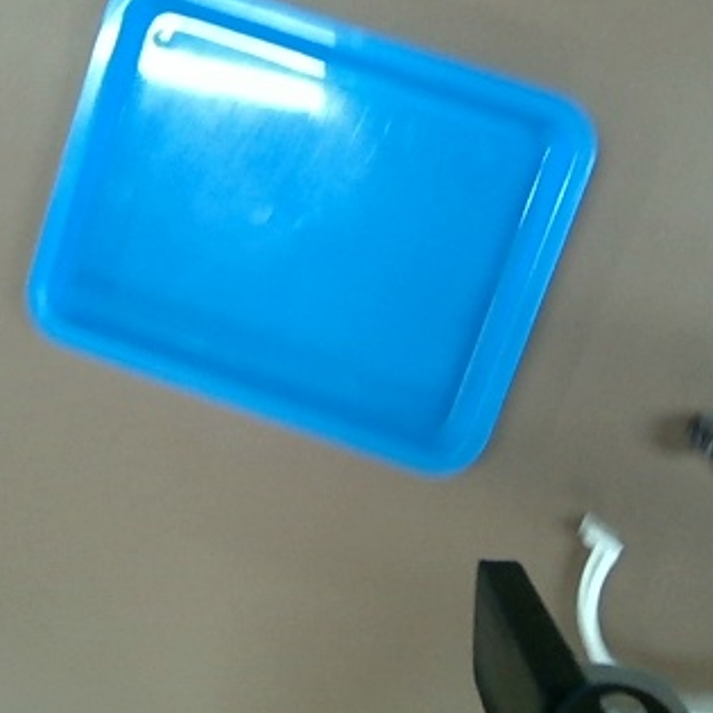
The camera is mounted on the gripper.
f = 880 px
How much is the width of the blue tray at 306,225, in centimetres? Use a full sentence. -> The blue tray at 306,225 measures 33.1 cm across.
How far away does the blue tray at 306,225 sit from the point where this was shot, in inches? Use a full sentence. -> The blue tray at 306,225 appears at a camera distance of 24.0 in.
